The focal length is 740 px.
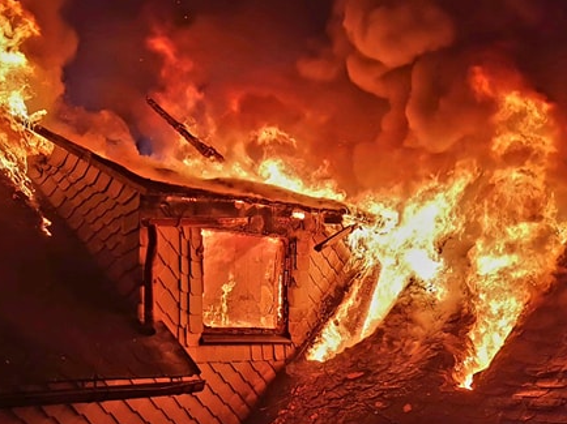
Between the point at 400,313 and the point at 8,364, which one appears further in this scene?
the point at 400,313

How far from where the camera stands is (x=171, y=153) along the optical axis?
756 inches

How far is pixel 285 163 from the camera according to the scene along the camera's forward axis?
54.2ft

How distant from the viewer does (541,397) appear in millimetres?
8588

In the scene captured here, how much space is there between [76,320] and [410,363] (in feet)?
15.7

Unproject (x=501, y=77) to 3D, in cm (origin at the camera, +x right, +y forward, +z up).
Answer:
(439, 1536, 270)

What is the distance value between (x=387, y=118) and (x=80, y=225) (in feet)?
28.8

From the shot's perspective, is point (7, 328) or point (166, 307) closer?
point (7, 328)

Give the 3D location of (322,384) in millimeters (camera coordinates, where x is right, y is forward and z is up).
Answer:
(564, 10801, -2556)

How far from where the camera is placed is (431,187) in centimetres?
1373

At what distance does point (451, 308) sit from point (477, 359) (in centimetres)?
105

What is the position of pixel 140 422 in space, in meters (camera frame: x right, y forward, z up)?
(-1.80, 9.06, -2.65)

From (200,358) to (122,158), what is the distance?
3.55 meters

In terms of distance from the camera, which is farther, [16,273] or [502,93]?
[502,93]

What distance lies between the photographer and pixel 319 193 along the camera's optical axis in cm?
1461

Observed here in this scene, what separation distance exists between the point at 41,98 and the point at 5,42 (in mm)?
4878

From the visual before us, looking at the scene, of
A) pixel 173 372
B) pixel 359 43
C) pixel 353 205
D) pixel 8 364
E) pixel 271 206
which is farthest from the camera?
pixel 359 43

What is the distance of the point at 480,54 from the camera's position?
51.5 feet

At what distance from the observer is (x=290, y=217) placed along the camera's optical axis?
11164 mm

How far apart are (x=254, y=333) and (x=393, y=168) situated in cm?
561

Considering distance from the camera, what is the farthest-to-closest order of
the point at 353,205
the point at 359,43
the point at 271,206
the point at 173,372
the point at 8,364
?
the point at 359,43 > the point at 353,205 > the point at 271,206 > the point at 173,372 > the point at 8,364

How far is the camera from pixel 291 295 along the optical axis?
11787mm

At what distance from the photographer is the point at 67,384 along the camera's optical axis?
7.61m
